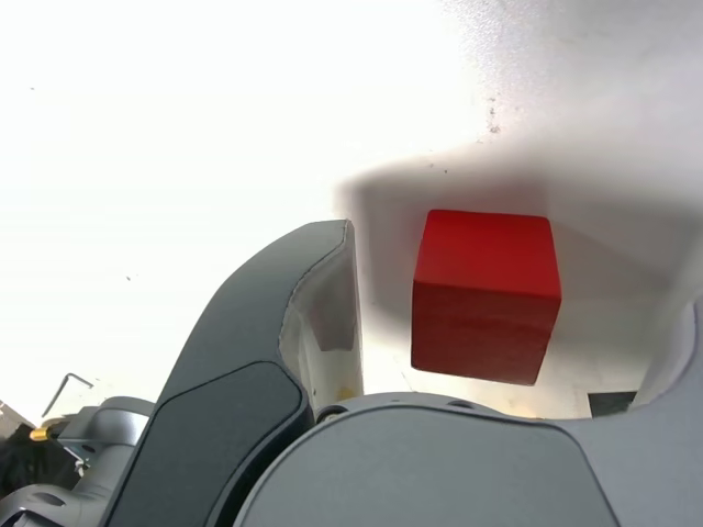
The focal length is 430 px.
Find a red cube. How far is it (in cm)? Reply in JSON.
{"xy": [487, 288], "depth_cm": 11.8}
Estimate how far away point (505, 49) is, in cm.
11.5
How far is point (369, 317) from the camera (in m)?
0.195
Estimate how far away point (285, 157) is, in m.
0.154
